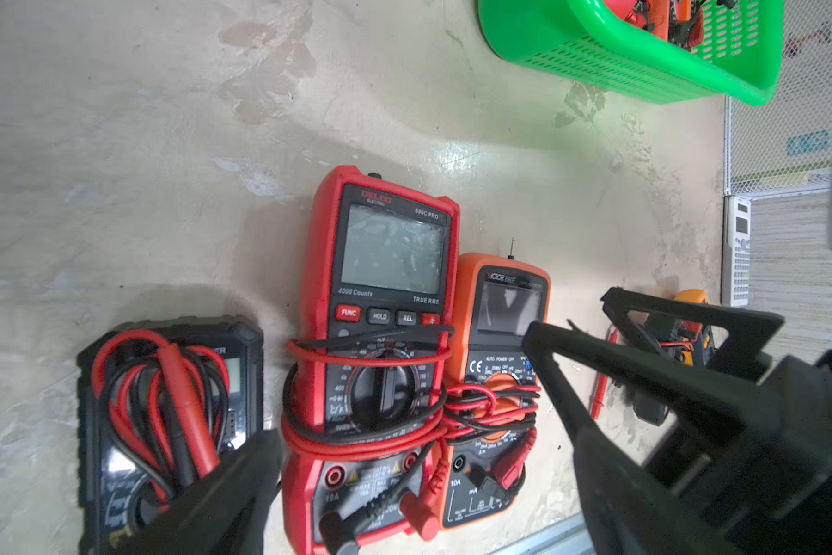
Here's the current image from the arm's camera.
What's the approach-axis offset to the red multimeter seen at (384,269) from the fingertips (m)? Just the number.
0.080
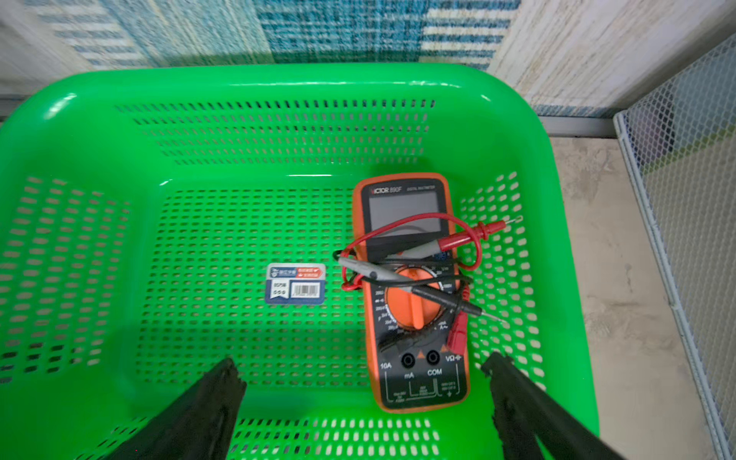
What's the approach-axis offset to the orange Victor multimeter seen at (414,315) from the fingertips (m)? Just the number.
0.083
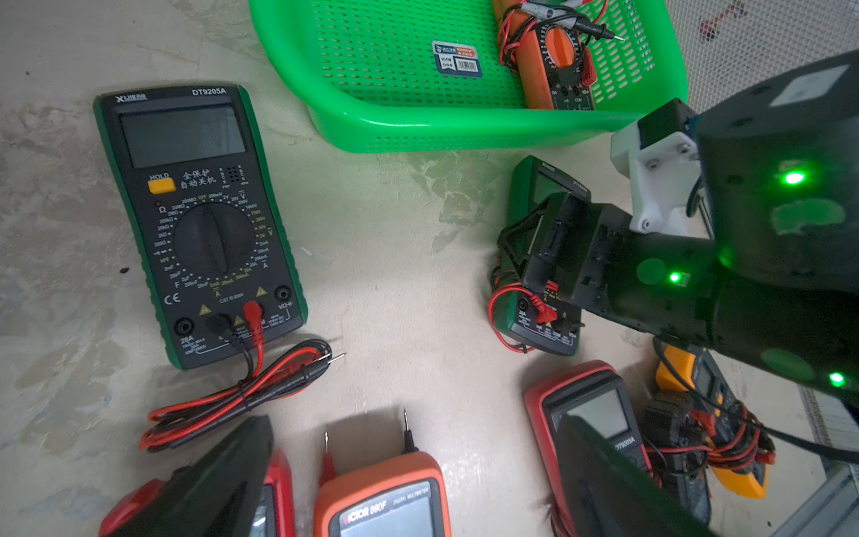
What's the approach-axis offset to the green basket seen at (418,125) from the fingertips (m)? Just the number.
0.122
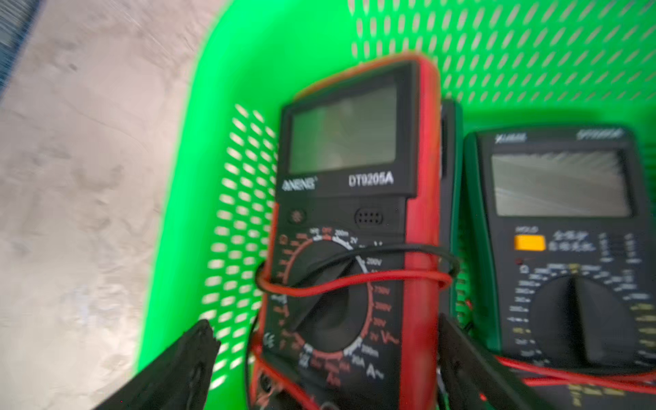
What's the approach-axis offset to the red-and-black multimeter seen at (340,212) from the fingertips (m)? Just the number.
0.031
